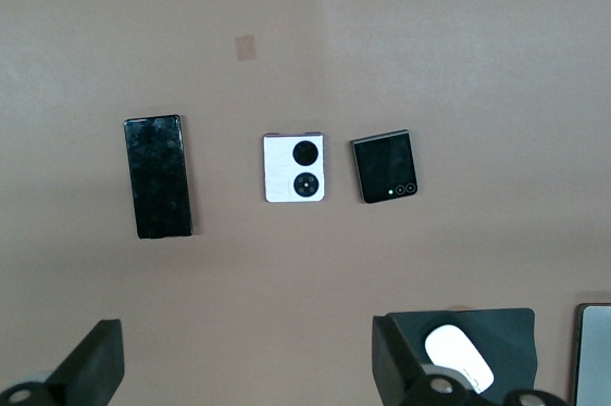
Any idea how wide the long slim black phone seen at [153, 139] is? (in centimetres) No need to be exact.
My estimate is 7 cm.
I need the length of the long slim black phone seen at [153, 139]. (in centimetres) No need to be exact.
About 15 cm, I think.
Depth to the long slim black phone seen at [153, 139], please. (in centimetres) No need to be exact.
Maybe 53 cm.
